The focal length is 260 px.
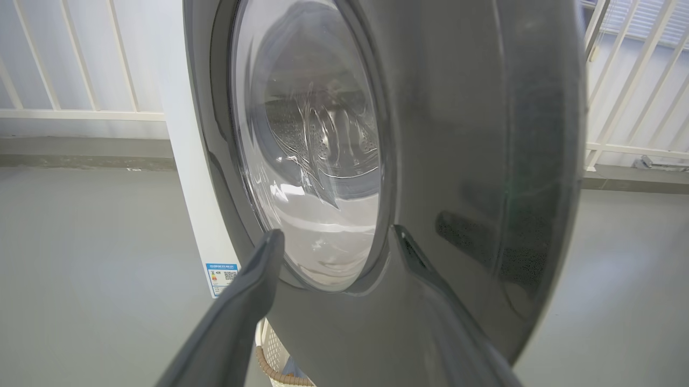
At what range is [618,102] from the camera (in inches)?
45.91

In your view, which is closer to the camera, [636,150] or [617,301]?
[617,301]

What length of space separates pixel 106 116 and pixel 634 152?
252.4 cm

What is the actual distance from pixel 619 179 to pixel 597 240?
571mm

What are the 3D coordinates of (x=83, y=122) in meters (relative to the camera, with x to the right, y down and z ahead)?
(-1.218, -0.317, 1.195)

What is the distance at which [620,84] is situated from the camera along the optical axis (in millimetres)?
1143

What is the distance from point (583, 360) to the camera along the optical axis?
1.763 feet

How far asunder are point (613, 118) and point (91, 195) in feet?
7.371

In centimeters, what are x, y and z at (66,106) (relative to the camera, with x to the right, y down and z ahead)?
(-118.8, -35.8, 108.3)

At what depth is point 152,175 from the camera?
1.122m

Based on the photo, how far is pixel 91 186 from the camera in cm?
100.8

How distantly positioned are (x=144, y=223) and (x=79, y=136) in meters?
0.838

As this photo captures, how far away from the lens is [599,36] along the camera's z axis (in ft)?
3.435

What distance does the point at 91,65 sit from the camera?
3.345 feet

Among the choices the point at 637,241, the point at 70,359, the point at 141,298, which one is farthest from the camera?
the point at 637,241

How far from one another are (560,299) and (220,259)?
84.9 cm

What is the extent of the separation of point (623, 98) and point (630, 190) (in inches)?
18.57

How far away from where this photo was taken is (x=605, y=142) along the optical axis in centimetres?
125.8

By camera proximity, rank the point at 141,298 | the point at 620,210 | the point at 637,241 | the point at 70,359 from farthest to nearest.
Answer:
the point at 620,210, the point at 637,241, the point at 141,298, the point at 70,359

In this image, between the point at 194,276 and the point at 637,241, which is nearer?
the point at 194,276

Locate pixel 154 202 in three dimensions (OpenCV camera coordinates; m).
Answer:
(-0.675, 0.049, 0.938)

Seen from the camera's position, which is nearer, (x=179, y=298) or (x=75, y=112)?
(x=179, y=298)

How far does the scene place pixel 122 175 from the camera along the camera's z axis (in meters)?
1.098
